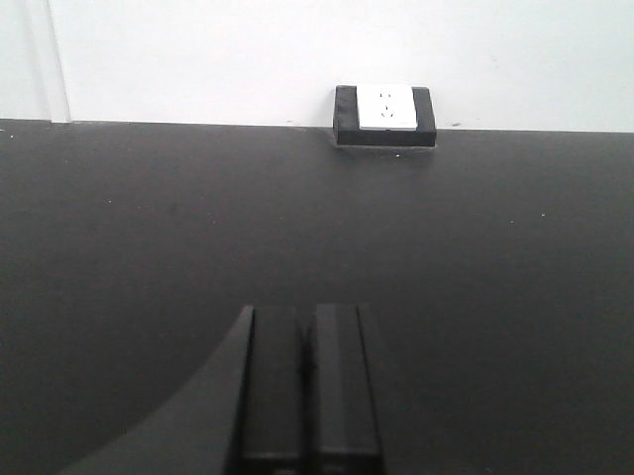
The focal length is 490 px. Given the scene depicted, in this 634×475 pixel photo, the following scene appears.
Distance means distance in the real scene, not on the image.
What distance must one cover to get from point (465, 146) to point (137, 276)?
516mm

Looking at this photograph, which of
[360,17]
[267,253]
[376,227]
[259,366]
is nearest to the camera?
[259,366]

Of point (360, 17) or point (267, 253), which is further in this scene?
point (360, 17)

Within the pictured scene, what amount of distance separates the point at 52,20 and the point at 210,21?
224 mm

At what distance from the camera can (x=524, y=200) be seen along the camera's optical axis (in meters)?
0.577

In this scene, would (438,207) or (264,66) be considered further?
(264,66)

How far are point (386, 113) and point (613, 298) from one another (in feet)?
1.343

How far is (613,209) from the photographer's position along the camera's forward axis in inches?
22.13

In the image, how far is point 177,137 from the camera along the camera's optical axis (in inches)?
28.83

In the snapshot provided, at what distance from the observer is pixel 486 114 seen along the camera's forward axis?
0.797 meters

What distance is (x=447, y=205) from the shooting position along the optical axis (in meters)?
0.557

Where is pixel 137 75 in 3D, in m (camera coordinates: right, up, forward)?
(-0.256, 0.218, 0.752)

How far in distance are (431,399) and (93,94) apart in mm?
682

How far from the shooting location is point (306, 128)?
2.593ft

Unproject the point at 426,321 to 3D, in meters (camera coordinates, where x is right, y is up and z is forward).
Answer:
(0.093, -0.079, 0.377)

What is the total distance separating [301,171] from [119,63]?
34.3 centimetres

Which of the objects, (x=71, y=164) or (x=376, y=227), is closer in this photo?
(x=376, y=227)

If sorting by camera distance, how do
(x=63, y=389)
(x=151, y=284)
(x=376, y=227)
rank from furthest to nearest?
1. (x=376, y=227)
2. (x=151, y=284)
3. (x=63, y=389)

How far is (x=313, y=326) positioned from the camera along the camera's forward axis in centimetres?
10.6

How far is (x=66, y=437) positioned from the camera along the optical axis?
278mm

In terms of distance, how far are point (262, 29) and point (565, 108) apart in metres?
0.498

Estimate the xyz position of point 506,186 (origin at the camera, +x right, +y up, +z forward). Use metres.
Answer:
(0.249, 0.039, 0.609)

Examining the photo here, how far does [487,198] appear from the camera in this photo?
57.7 centimetres
